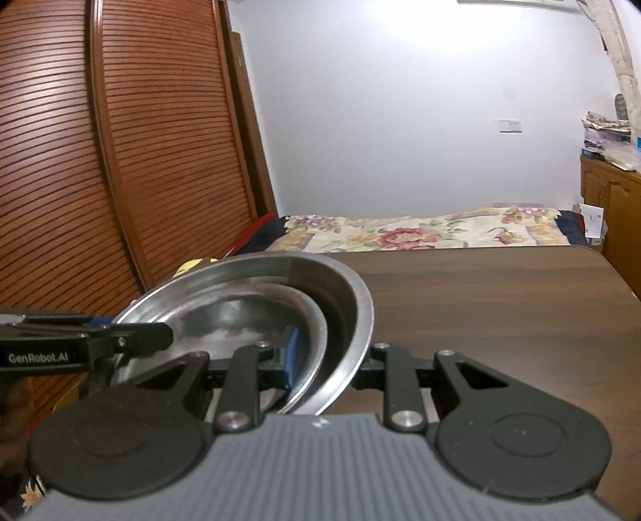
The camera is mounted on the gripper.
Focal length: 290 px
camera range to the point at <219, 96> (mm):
1169
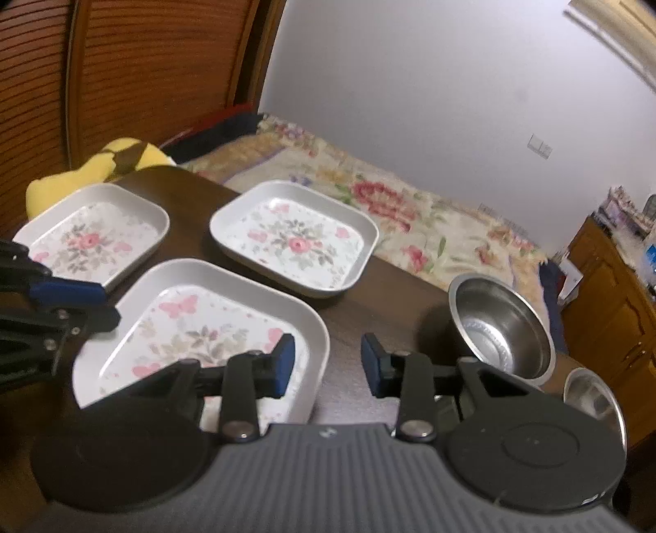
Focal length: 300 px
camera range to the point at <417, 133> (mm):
1769
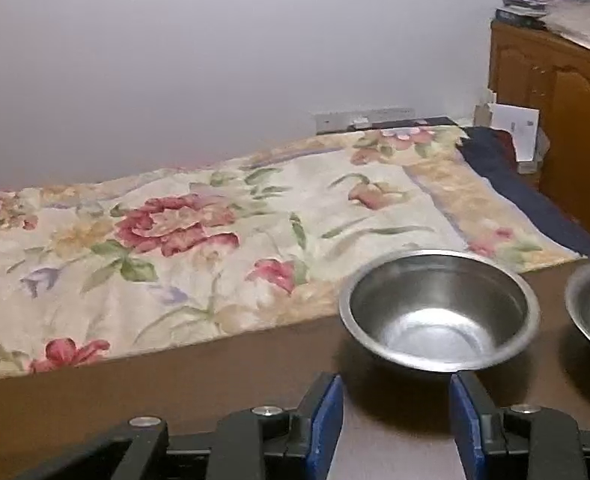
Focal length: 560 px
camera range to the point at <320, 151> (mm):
1403
